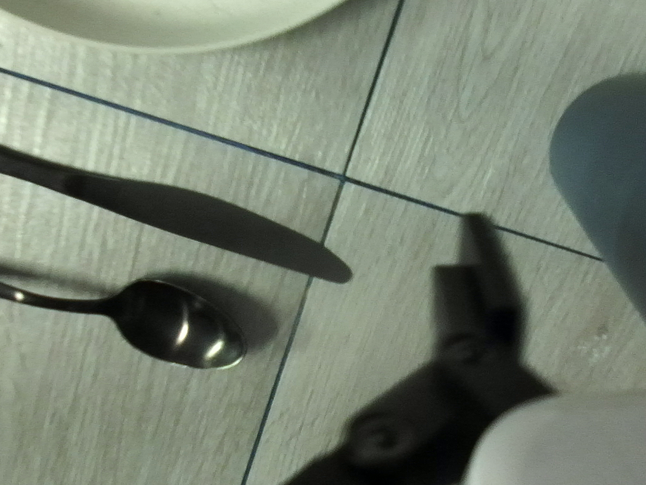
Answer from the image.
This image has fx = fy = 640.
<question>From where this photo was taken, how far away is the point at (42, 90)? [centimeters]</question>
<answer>27.5cm.</answer>
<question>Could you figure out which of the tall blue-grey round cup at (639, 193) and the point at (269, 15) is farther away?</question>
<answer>The point at (269, 15).</answer>
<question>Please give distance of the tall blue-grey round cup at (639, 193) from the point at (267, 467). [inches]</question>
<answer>9.5in.</answer>
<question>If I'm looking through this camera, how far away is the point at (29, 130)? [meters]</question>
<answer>0.281m.</answer>
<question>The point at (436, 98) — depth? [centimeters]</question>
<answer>26.6cm.</answer>
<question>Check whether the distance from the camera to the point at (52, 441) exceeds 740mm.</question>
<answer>No.</answer>
